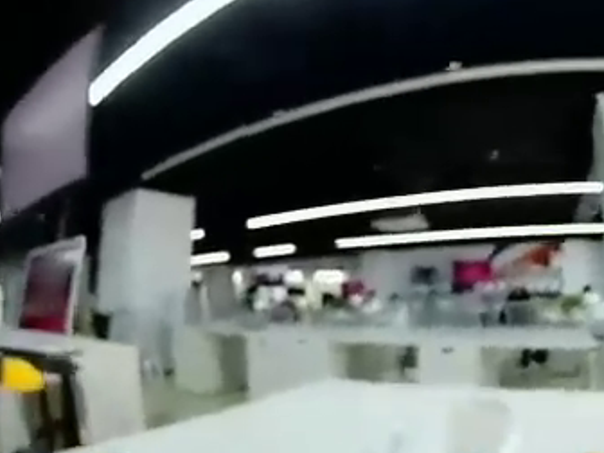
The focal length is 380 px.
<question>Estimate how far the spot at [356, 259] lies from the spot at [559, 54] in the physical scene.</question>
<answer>approx. 389.8cm</answer>
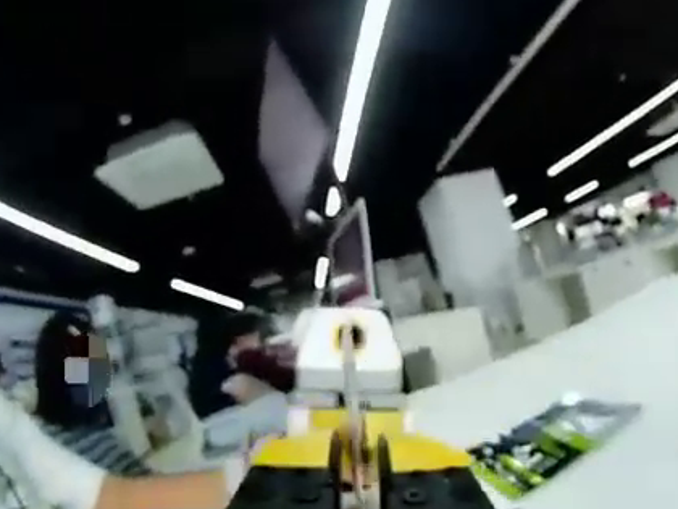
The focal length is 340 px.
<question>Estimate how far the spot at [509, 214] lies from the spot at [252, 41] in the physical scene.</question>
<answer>approx. 393.0cm</answer>
